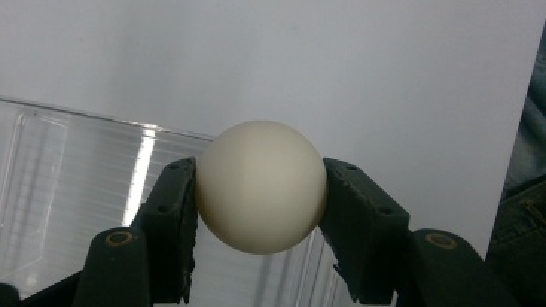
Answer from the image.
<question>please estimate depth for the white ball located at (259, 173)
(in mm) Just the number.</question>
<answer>77</answer>
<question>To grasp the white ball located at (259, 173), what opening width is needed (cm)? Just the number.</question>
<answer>3.3</answer>
